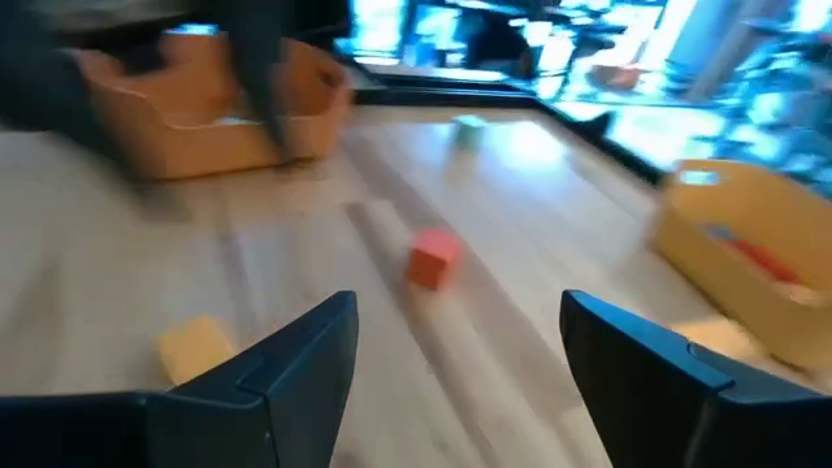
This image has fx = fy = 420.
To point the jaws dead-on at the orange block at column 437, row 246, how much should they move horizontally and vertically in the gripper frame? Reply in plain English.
It's 0.1 in left and 2.2 in down.
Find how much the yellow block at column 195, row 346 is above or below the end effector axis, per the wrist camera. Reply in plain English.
Around 2.8 in down, I think.
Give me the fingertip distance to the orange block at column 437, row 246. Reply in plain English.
7.5 in away.
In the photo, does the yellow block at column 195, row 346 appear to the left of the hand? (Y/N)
Y
